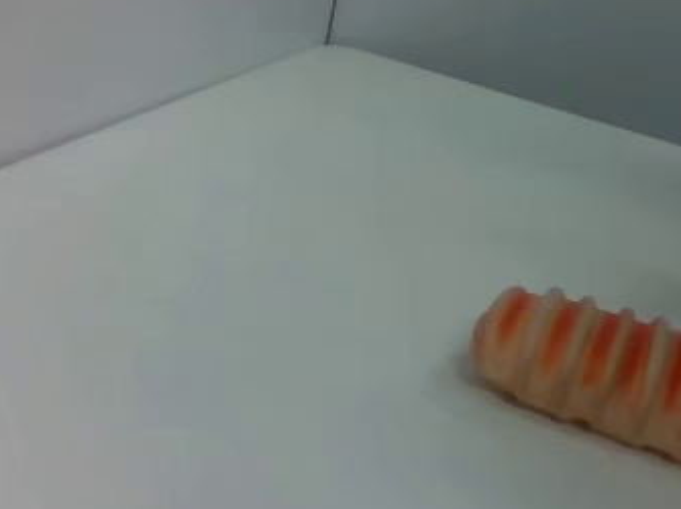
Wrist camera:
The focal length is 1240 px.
Less than 15 inches from the camera: is that where the surface at (141,88) is? Answer yes or no.
no
Tell me the distance from the camera to the surface at (239,198). Report lengths in inches.
24.1 inches
Distance between the surface at (94,47) and the surface at (492,343) please
Report lengths in inches.
11.0 inches
Under 40 inches from the camera, the surface at (62,294)? Answer yes or no.
yes
So how far away from us is the surface at (653,483) in this picture (inches)?
17.6 inches
